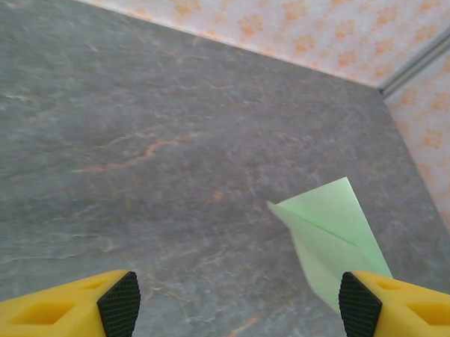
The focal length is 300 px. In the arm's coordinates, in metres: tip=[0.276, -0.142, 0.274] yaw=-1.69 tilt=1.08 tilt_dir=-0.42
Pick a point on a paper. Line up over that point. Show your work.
Paper: pixel (324, 217)
Spot straight below the gripper: (116, 331)
Offset right in the image ≈ 0.122 m
Offset up in the image ≈ 0.077 m
Image right, in the arm's axes = (cos(yaw), sin(yaw)) = (cos(-1.69), sin(-1.69)) = (-0.119, -0.993)
Image up, in the arm's axes = (-sin(yaw), cos(yaw)) = (0.993, -0.119)
Move = offset right · image right + offset up · image up = 0.122 · (-0.119, -0.993) + 0.077 · (0.993, -0.119) = (0.062, -0.130) m
New position = tip + move = (0.276, -0.142) + (0.062, -0.130) = (0.338, -0.272) m
Length of the move = √(0.062² + (-0.130)²) = 0.144 m
Lined up already (within 0.02 m)? 0.144 ≥ 0.02, so no
